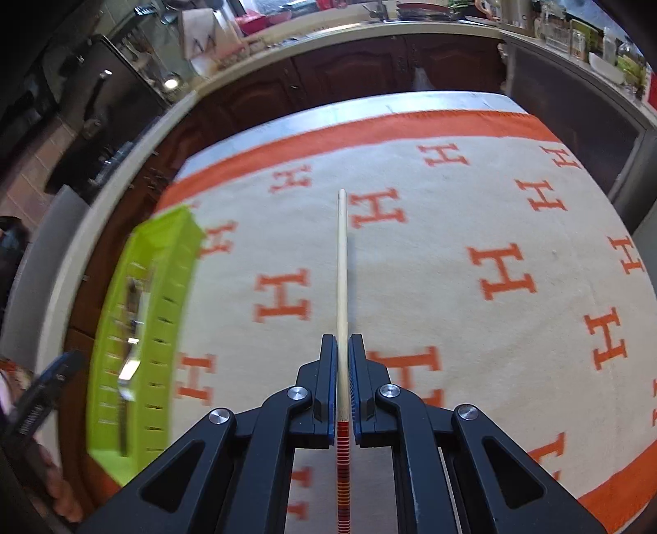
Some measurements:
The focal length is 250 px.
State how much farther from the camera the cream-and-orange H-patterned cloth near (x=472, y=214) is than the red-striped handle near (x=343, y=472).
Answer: 10.7 cm
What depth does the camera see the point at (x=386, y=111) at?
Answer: 31.4 cm
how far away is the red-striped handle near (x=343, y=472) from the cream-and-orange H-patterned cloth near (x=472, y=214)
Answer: 20.7 cm
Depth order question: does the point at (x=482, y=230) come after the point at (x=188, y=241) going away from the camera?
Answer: nope
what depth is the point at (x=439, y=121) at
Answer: 26.8 cm
